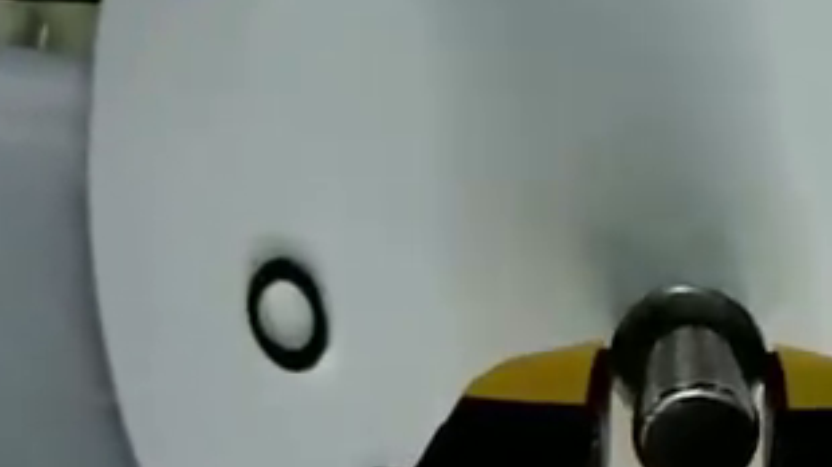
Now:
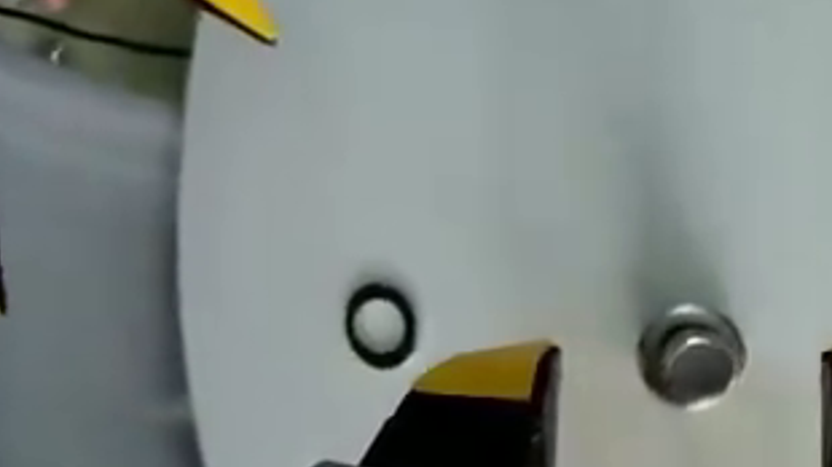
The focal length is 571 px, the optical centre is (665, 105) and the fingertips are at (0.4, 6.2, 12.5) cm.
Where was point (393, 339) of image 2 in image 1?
[305, 332]
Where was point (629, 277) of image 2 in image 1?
[604, 256]
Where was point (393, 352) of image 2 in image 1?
[306, 347]
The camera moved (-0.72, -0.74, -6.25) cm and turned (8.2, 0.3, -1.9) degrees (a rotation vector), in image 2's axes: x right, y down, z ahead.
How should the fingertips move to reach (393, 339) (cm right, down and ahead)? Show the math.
In image 1: (305, 332)
Lens distortion: too large to triangulate
Estimated depth ≈ 19.2 cm
Right of the camera ≈ -10.7 cm
Down from the camera ≈ 9.2 cm
Offset = (right, down, depth) - fingertips = (-10.7, 9.2, 19.2) - (0.4, 6.2, 12.5) = (-11.1, 3.0, 6.7) cm
Between the fingers? no
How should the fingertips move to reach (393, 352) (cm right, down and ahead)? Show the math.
In image 1: (306, 347)
Lens distortion: too large to triangulate
Estimated depth ≈ 19.0 cm
Right of the camera ≈ -10.7 cm
Down from the camera ≈ 9.7 cm
Offset = (right, down, depth) - fingertips = (-10.7, 9.7, 19.0) - (0.4, 6.2, 12.5) = (-11.1, 3.5, 6.5) cm
Between the fingers? no
